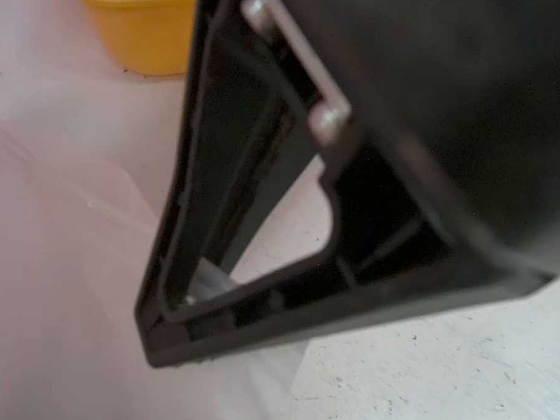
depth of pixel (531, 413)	200 mm
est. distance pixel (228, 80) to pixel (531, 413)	220 mm
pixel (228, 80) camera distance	81 mm
